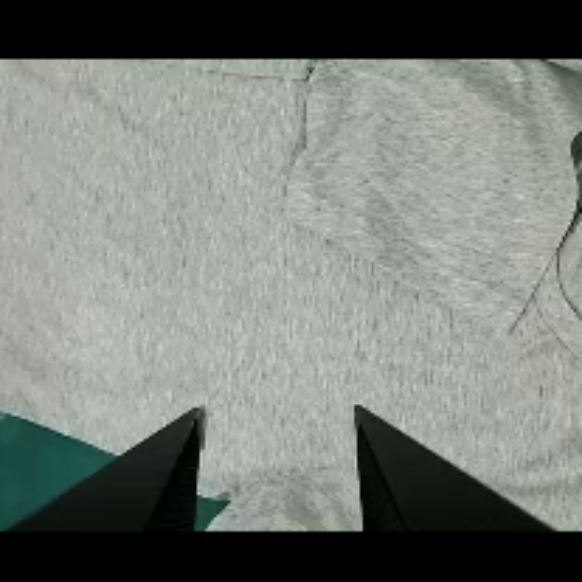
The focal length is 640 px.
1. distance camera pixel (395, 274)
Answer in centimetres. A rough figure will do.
36 centimetres.
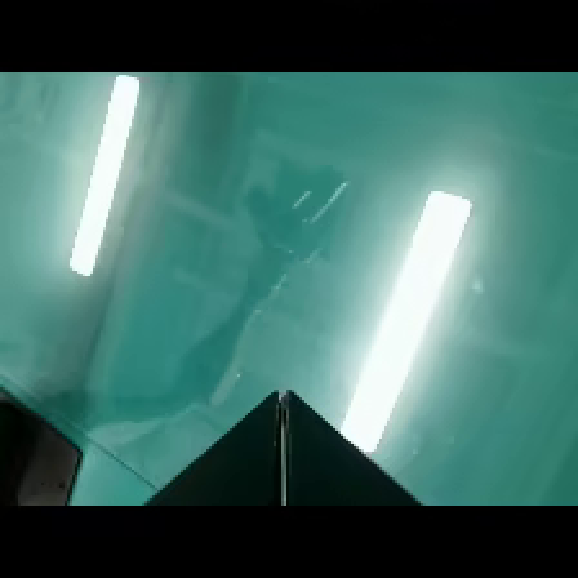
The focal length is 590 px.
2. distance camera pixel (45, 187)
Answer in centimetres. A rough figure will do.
74 centimetres.
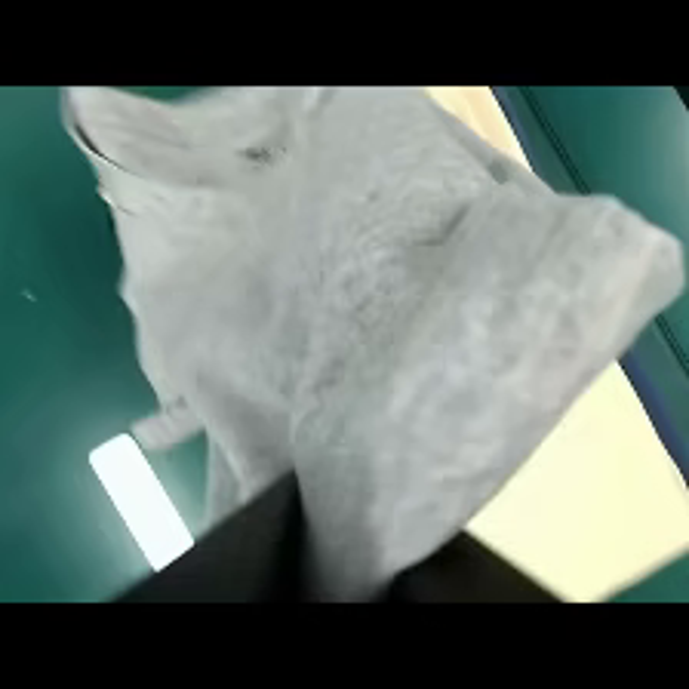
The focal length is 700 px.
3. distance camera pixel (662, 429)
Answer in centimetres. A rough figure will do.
48 centimetres.
